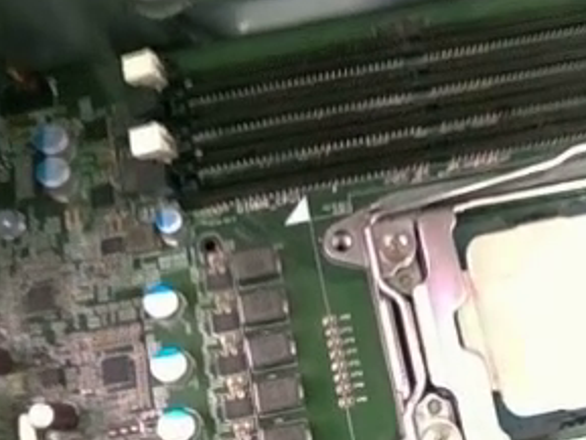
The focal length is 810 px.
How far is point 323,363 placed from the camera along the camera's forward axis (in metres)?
0.192

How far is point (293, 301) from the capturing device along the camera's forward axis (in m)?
0.197

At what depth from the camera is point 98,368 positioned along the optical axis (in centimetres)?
19.6

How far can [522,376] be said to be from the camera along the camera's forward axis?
0.593 ft

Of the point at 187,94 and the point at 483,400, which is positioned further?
the point at 187,94

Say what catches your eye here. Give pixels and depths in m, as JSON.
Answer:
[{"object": "cpu cover", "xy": [422, 299], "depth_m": 0.189}, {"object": "green motherboard", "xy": [49, 299], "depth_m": 0.201}]

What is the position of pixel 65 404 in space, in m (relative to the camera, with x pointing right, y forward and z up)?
(-0.053, 0.191, -0.043)

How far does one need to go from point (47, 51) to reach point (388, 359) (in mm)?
118

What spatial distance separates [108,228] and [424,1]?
10.5 centimetres

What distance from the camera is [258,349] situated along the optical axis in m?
0.188

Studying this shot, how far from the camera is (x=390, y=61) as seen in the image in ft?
0.700

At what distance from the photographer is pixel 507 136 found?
0.203 m

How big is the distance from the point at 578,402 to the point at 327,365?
0.057m

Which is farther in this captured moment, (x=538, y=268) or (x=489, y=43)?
(x=489, y=43)

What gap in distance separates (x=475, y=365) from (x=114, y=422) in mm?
85

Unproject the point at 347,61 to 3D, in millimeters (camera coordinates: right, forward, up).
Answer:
(15, 212, 42)

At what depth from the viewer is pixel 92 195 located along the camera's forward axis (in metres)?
0.209

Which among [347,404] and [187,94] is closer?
[347,404]
